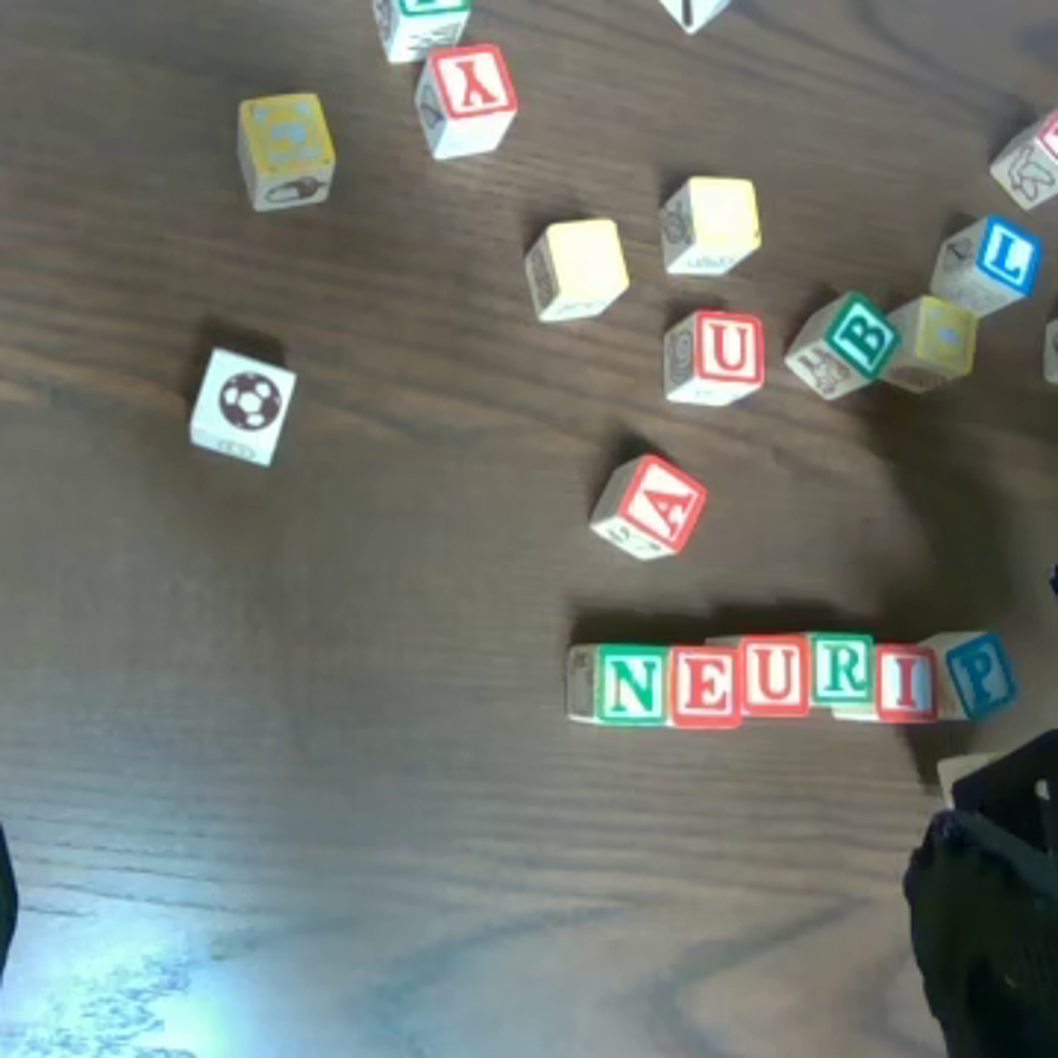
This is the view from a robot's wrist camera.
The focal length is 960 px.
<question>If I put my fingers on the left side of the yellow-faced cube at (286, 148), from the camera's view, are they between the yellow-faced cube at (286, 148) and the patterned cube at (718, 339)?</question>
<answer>no</answer>
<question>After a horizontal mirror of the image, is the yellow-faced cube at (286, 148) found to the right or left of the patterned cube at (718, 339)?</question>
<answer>right</answer>
